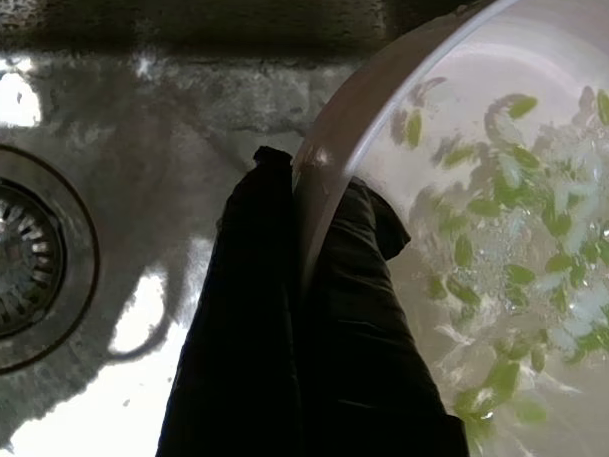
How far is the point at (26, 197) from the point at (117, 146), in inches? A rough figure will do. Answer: 2
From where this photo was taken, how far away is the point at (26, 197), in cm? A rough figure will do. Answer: 31
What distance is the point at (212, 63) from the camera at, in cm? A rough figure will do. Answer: 34
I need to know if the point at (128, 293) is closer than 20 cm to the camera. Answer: no
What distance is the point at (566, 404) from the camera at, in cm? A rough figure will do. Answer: 18
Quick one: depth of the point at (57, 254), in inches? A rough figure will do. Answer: 13
